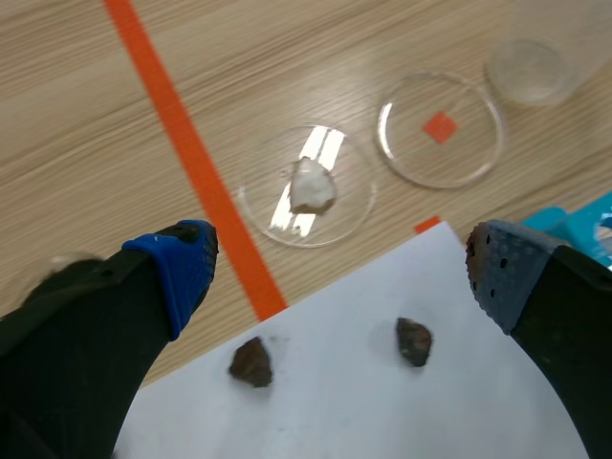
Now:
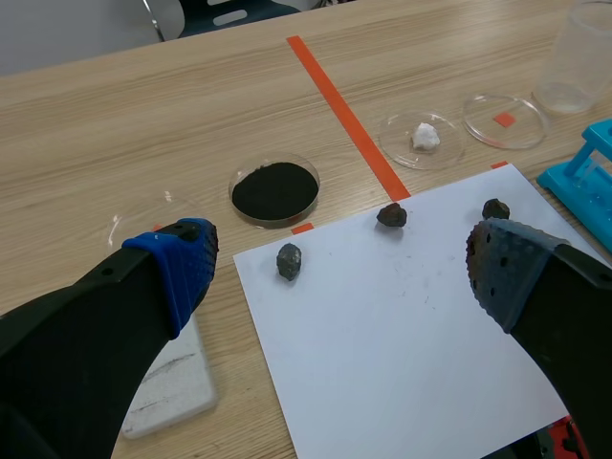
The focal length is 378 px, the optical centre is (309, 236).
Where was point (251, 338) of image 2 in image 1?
out of view
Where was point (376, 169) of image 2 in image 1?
[234, 257]
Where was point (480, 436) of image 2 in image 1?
out of view
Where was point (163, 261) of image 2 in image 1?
on the gripper
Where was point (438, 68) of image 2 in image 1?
[341, 22]
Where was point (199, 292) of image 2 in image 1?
on the gripper
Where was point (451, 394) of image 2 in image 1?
out of view
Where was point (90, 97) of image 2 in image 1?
out of view
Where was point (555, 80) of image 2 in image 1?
[519, 56]
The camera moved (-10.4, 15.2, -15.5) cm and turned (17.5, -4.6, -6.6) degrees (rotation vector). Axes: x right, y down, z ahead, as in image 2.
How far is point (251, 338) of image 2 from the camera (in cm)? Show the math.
In image 1: out of view, so can't triangulate
Depth ~ 28.9 cm
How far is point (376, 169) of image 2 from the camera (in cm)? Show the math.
In image 1: (234, 257)
Lens distortion: small
Corrected for the turn = (234, 257) rotated by (-17.5, 4.6, 6.6) degrees = (253, 370)
Disparity in y = 370 - 169 = 201 px
Pixels from centre = 370 - 236 = 134 px
Depth = (focal length * move down - pixels from centre * move ahead) / disparity = (378 * 15.2 - 134 * (-15.5)) / 201 = (5745.6 - (-2077)) / 201 = 7822.6 / 201 = 38.9 cm
